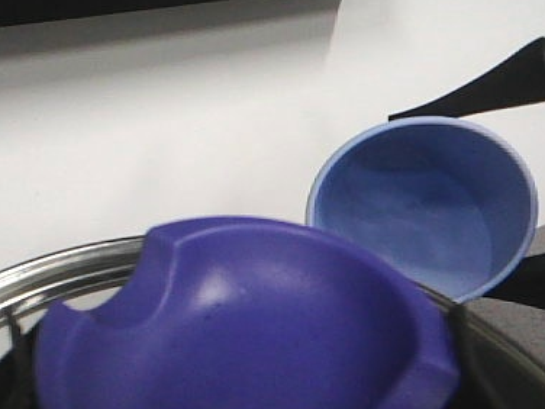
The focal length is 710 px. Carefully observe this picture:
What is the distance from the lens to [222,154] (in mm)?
519

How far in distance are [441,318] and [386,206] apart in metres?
0.218

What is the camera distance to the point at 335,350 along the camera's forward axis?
112 millimetres

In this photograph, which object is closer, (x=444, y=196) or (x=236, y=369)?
(x=236, y=369)

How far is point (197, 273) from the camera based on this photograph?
11.8 centimetres

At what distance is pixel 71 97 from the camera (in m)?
0.440

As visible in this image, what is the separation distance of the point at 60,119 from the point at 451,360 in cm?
37.9

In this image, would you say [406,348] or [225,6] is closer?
[406,348]

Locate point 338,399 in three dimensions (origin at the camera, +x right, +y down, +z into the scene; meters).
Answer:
(0.010, 0.028, 0.107)

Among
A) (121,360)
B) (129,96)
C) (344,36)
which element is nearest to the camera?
(121,360)

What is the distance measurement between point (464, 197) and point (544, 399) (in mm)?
236

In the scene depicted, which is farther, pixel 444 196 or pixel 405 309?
pixel 444 196

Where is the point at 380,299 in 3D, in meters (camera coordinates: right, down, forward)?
(0.017, 0.015, 0.115)

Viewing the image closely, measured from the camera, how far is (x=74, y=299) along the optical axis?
17.6 cm

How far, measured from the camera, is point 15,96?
419 millimetres

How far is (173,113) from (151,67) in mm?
36

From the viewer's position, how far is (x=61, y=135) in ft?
1.454

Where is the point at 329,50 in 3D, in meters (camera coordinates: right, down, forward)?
(0.045, -0.120, 0.550)

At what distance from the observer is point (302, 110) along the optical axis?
0.552 meters

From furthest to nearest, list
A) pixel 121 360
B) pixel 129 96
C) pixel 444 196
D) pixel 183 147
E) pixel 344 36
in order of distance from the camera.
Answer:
pixel 344 36
pixel 183 147
pixel 129 96
pixel 444 196
pixel 121 360

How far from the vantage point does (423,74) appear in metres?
0.620

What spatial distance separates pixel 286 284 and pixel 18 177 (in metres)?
0.353

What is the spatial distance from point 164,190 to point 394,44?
234 mm
